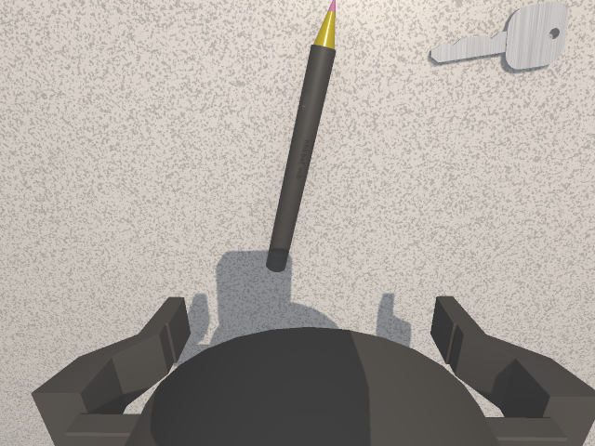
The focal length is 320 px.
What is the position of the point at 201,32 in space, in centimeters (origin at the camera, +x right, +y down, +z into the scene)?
(-4.1, -8.2, 13.9)

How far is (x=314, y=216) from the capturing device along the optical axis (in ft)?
0.552

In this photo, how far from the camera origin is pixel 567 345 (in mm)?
192

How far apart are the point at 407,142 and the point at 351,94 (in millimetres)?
35

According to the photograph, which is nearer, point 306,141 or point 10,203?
point 306,141

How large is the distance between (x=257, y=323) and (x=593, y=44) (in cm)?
20.9

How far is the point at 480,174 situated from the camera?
0.156 metres

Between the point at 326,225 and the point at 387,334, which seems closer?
the point at 326,225

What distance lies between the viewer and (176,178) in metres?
0.164

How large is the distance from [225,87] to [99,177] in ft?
0.266

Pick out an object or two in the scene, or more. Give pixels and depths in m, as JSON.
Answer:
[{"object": "pen", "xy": [303, 140], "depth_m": 0.144}, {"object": "key", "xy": [516, 39], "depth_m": 0.133}]

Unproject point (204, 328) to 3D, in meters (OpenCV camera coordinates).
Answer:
(-0.057, 0.065, 0.199)

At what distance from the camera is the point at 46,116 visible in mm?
155

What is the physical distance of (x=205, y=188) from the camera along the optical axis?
0.165 m

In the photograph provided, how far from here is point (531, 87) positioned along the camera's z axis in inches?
5.57

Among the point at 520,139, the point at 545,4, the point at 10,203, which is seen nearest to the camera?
the point at 545,4

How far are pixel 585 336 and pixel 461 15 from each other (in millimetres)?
191

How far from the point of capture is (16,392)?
22.7 cm
